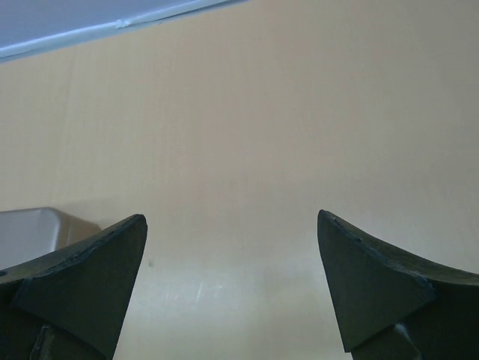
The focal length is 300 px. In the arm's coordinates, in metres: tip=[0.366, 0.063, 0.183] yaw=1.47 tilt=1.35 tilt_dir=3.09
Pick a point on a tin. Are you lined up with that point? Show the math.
Tin: pixel (30, 233)
Where the gripper would land if it went straight down: (267, 274)
Error right in the image ≈ -0.215 m
Error up in the image ≈ 0.033 m
Image right, in the arm's axes = (cos(yaw), sin(yaw)) = (cos(1.47), sin(1.47)) = (0.101, 0.995)
Image up, in the arm's axes = (-sin(yaw), cos(yaw)) = (-0.995, 0.101)
Move = error right * image right + error up * image up = -0.215 * (0.101, 0.995) + 0.033 * (-0.995, 0.101) = (-0.055, -0.211) m
Goal = tip + move = (0.366, 0.063) + (-0.055, -0.211) = (0.311, -0.148) m
Length of the move = sqrt((-0.055)^2 + (-0.211)^2) = 0.218 m
Lined up (within 0.02 m)? 0.218 >= 0.02, so no
